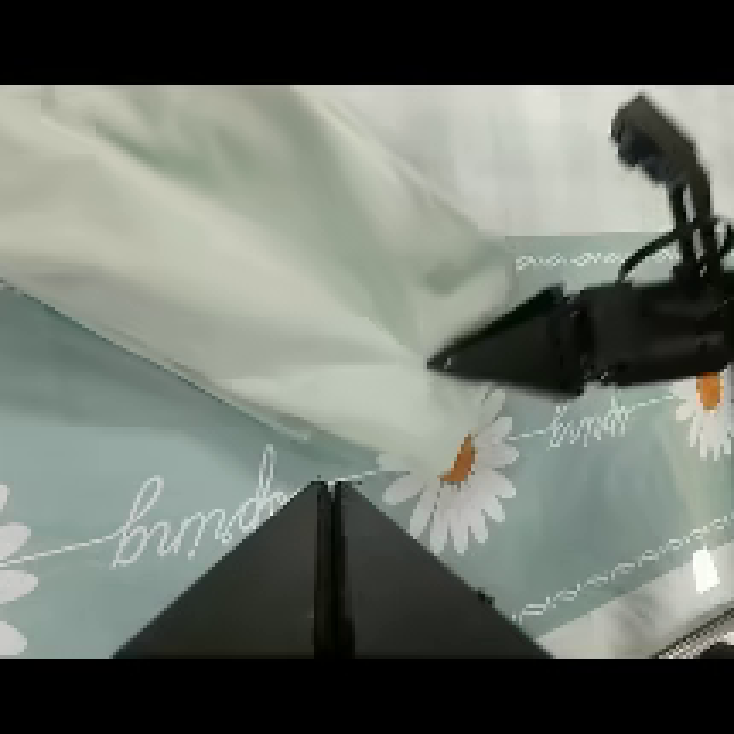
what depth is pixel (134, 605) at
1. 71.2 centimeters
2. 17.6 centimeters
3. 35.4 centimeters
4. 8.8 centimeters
3
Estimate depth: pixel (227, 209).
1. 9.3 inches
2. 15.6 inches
2
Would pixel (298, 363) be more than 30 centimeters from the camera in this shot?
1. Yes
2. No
1
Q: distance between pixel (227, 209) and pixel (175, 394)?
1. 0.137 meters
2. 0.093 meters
2
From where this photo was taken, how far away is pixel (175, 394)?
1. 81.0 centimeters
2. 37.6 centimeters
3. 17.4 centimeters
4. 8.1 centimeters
2
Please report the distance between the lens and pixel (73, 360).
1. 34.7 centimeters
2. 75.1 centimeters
1
